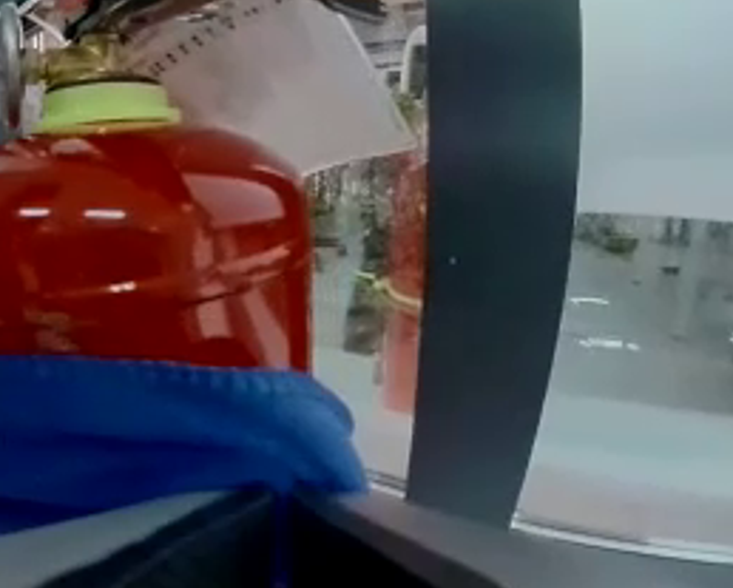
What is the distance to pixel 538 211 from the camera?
0.210 meters

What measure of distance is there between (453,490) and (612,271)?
0.213m

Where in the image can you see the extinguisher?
(112,262)

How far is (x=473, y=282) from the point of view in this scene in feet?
0.766

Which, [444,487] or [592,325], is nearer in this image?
[444,487]

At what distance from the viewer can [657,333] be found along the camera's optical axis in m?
0.358

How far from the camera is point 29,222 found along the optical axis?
0.082 m

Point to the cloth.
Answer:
[112, 413]

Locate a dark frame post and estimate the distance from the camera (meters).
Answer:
(467, 35), 0.192 meters

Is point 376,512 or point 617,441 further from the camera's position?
point 617,441

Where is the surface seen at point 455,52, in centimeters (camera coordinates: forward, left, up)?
(19.7, -4.8, 11.9)

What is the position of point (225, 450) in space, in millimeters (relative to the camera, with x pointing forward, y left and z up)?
(99, 34, -39)

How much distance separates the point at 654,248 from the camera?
32.0cm

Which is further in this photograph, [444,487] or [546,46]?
[444,487]

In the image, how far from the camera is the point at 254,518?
3.64 inches

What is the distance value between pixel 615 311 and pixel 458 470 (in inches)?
7.82

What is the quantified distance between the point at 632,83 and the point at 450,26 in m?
0.166

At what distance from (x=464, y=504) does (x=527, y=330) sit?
5.31 inches

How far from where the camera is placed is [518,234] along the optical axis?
217mm

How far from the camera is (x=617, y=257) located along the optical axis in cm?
33.1
